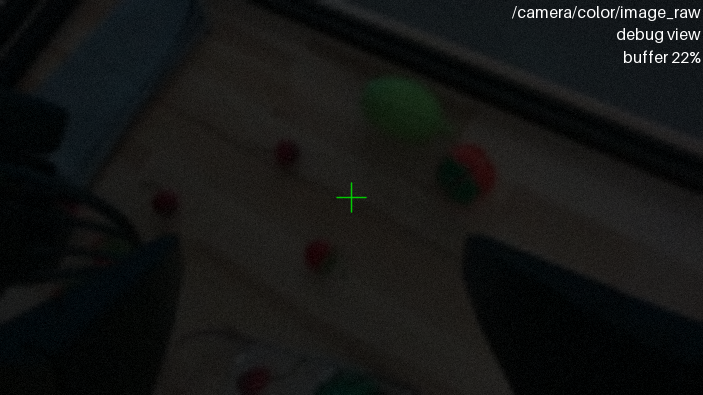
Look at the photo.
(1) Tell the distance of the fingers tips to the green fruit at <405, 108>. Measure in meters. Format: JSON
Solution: {"answer_m": 0.286}
